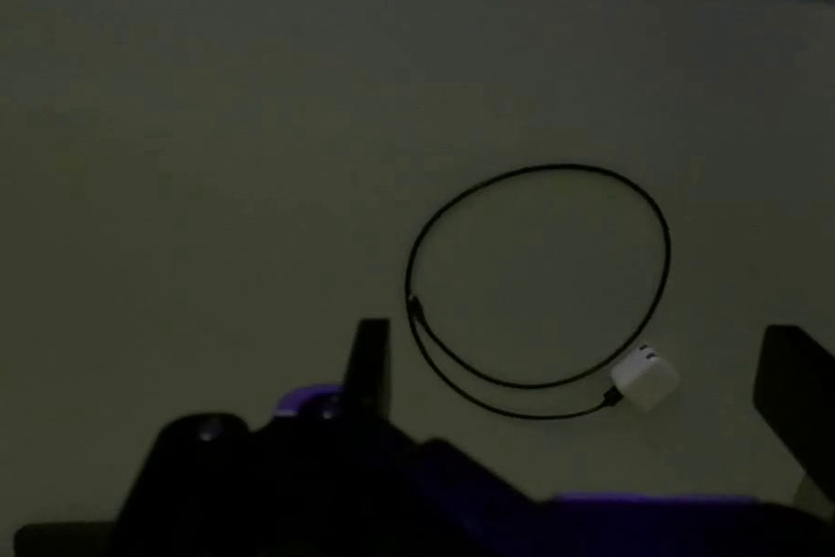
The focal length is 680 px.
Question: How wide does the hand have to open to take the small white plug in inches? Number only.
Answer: 2.0

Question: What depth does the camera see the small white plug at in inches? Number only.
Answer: 22.8

